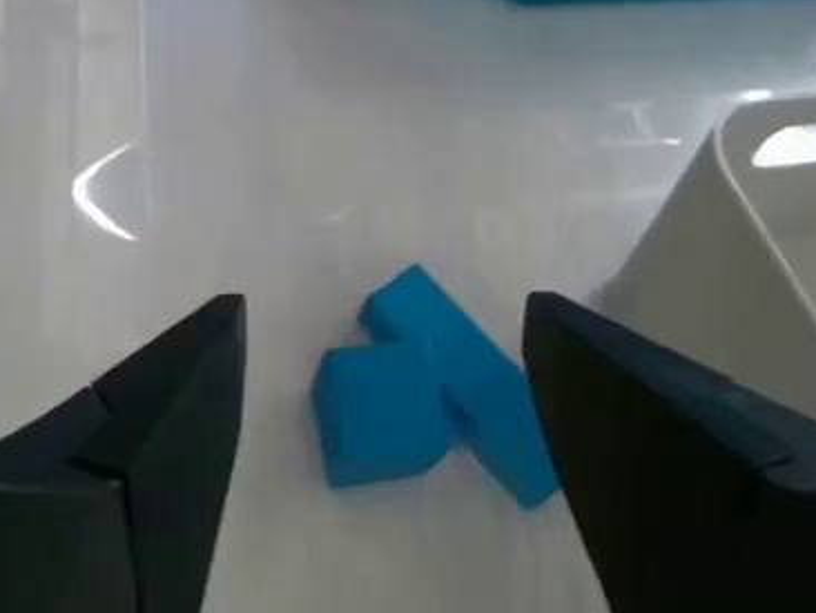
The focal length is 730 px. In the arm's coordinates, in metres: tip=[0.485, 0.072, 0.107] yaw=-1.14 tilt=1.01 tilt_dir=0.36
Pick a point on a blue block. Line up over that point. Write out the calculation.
Blue block: pixel (489, 404)
Spot straight below the gripper: (327, 517)
Error right in the picture ≈ 0.043 m
Error up in the picture ≈ 0.027 m
Picture right, in the arm's axes = (cos(yaw), sin(yaw)) = (cos(-1.14), sin(-1.14)) = (0.418, -0.909)
Picture up, in the arm's axes = (-sin(yaw), cos(yaw)) = (0.909, 0.418)
Move = error right × picture right + error up × picture up = 0.043 × (0.418, -0.909) + 0.027 × (0.909, 0.418) = (0.043, -0.028) m
Target = tip + move = (0.485, 0.072) + (0.043, -0.028) = (0.528, 0.044) m
Distance to move = √(0.043² + (-0.028)²) = 0.051 m
Lined up before moving (within 0.02 m)? 0.051 ≥ 0.02, so no
